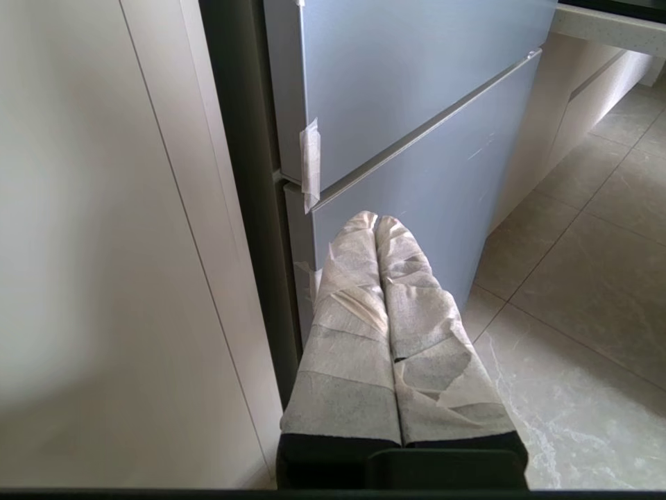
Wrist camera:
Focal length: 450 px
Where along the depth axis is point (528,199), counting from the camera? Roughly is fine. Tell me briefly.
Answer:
Point (528,199) lies at roughly 178 centimetres from the camera.
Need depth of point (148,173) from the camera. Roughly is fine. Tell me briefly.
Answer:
Looking through the camera, point (148,173) is about 42 centimetres away.
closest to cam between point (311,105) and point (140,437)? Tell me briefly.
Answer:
Of point (311,105) and point (140,437), the one in front from the camera's view is point (311,105).
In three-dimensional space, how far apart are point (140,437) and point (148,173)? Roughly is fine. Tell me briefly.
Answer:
The actual distance between point (140,437) and point (148,173) is close to 38 centimetres.
